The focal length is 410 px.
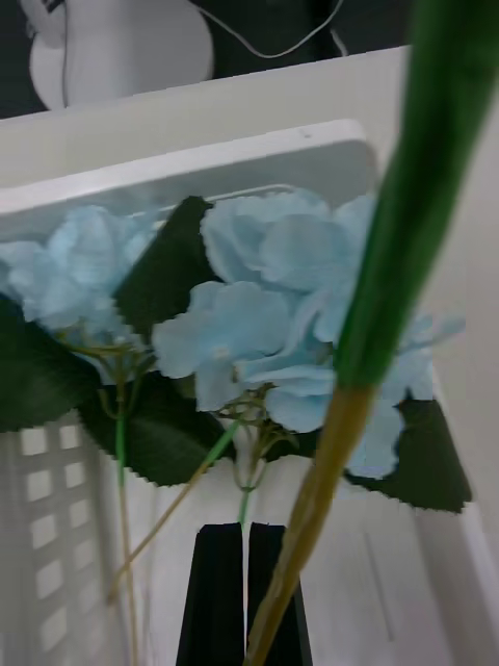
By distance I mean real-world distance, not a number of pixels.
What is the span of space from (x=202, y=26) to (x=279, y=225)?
1.450 metres

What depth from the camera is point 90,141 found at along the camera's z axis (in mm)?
367

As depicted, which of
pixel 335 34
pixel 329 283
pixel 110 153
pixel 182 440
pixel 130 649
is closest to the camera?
pixel 329 283

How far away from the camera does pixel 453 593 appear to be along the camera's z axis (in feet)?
0.886

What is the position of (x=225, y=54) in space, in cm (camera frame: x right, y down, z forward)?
(-6.9, -87.1, 126.0)

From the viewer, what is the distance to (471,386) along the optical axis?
313mm

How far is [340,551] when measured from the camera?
282mm

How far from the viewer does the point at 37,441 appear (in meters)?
0.243

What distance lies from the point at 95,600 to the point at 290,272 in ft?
0.838

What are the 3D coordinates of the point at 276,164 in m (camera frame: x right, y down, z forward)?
(0.017, -0.100, 0.241)

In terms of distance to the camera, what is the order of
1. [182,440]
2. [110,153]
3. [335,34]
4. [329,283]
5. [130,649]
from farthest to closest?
[335,34]
[110,153]
[130,649]
[182,440]
[329,283]

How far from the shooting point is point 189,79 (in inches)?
47.87

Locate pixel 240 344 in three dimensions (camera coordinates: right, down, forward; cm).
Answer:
(-0.2, 0.4, 14.0)

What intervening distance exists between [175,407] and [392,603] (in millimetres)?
201

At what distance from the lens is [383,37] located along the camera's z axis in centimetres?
125.1

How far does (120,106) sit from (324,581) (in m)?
0.427

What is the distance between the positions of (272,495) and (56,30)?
1.503 metres

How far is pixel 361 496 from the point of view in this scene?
28.9 cm

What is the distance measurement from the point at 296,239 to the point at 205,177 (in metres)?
0.125

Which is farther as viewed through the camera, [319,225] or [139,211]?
[139,211]

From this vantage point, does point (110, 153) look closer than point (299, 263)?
No

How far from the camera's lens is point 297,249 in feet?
0.460

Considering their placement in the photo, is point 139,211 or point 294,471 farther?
point 294,471
